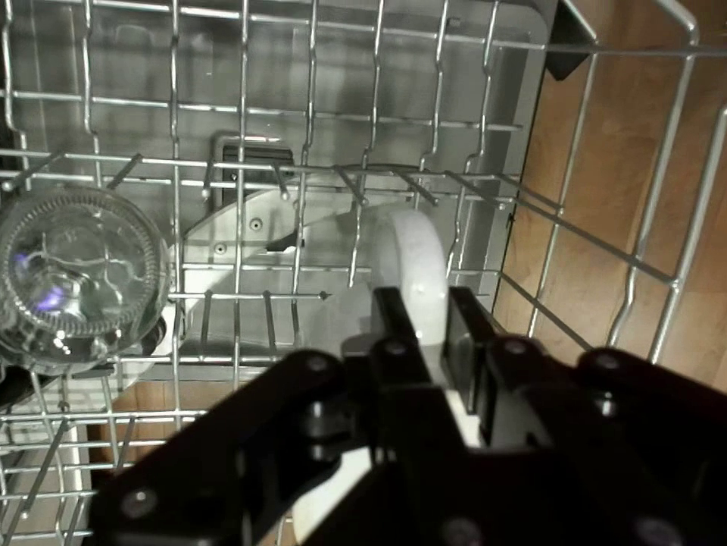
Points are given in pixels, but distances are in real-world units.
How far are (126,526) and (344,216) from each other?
13.37 inches

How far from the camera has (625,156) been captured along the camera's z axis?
106.4 cm

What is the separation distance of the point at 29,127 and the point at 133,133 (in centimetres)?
12.3

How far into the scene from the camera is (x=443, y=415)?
0.099 meters

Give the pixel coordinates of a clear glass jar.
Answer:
[74, 281]

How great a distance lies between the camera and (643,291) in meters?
1.193

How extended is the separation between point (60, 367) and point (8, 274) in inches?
1.69

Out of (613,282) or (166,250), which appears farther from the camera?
(613,282)

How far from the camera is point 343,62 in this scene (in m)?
0.712

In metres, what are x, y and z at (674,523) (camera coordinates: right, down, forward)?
(0.039, 0.032, 0.073)

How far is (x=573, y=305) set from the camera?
117.1 centimetres

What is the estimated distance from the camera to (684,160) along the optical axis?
1094 millimetres

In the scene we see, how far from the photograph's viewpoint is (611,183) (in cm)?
107.9

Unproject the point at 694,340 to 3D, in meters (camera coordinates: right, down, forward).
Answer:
(0.732, 0.151, 1.286)

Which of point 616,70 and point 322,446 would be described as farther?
point 616,70

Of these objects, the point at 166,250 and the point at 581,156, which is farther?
the point at 581,156

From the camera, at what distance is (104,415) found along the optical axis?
0.383 m

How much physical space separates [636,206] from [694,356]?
1.414 ft
